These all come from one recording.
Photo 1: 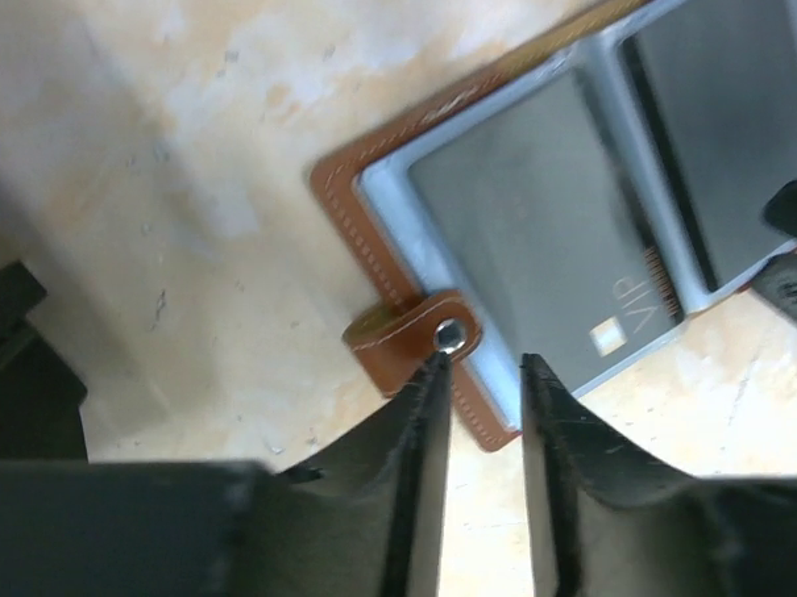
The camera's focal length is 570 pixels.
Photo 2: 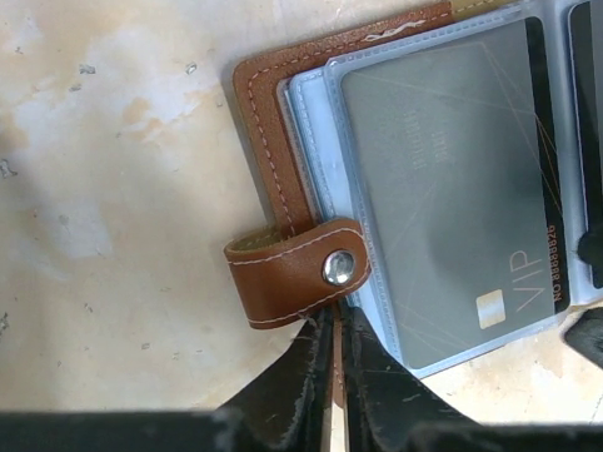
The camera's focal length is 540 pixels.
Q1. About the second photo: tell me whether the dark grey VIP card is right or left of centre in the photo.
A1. Right

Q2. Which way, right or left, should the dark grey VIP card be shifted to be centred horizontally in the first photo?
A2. Left

